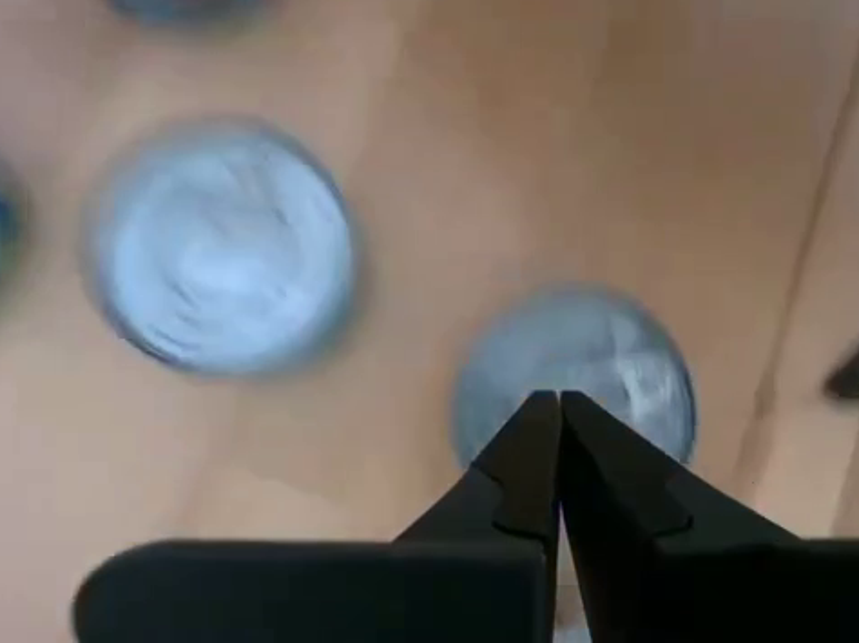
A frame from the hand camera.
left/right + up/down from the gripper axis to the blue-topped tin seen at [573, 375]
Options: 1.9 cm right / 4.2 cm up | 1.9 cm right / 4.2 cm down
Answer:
1.9 cm right / 4.2 cm down
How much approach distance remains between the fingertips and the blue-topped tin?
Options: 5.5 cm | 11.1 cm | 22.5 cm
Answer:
11.1 cm
